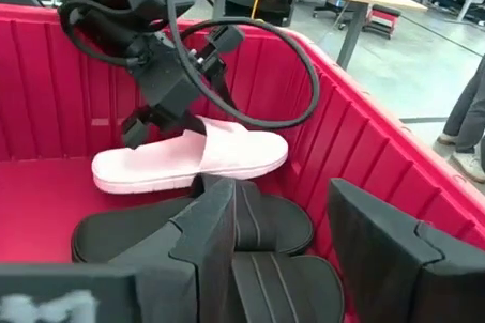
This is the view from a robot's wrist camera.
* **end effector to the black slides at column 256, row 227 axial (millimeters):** 217
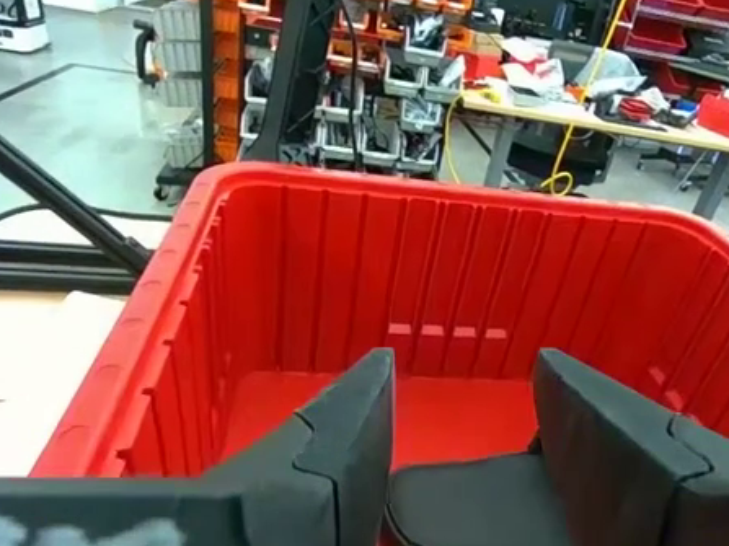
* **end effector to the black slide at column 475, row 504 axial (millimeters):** 197
